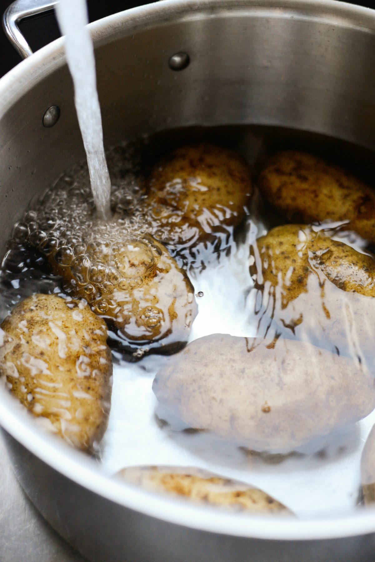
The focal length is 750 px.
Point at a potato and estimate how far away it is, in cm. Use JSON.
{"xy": [202, 488], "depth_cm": 35.1}
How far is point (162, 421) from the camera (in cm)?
42.7
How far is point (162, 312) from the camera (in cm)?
44.6
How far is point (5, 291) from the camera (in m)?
0.47
